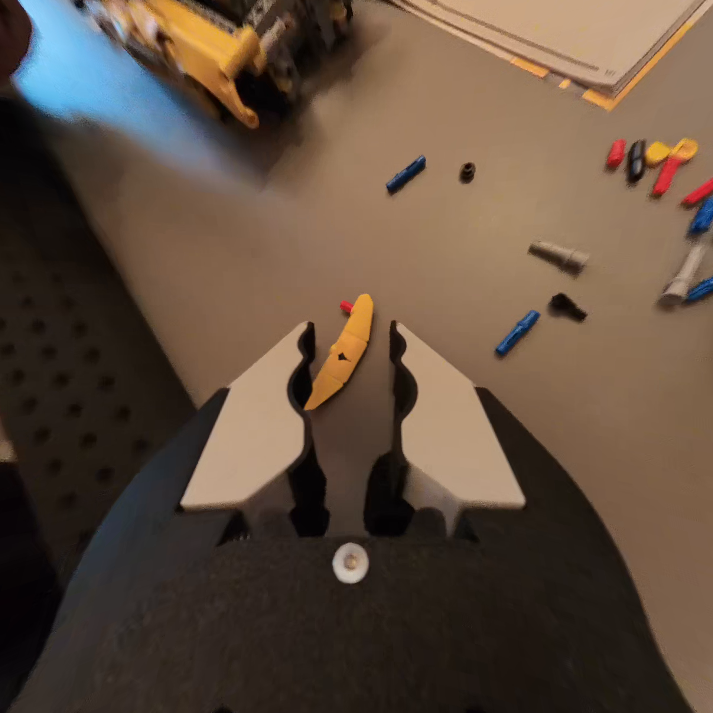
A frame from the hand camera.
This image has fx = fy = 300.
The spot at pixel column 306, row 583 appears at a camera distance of 1.9in.
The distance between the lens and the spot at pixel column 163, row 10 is 6.4in.
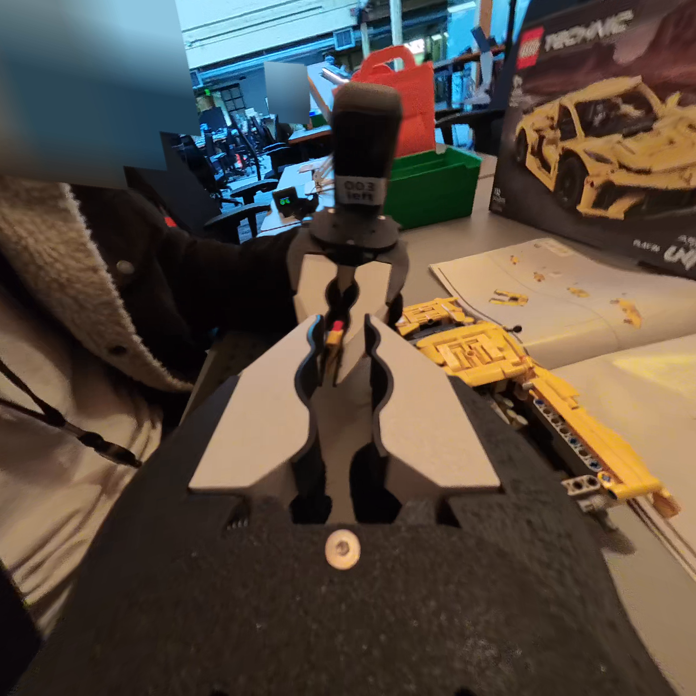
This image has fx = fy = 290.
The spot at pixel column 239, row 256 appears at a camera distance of 14.3in.
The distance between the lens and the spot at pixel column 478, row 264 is 17.5in.
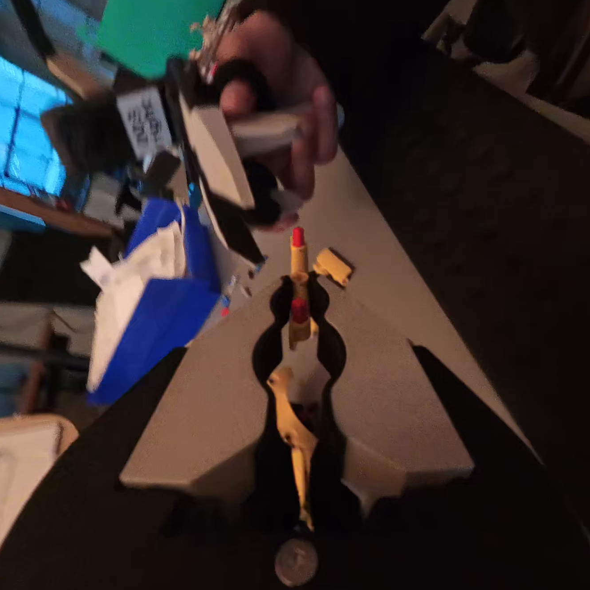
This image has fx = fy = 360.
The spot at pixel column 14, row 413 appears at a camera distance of 127.9in.
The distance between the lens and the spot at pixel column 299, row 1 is 10.2in.
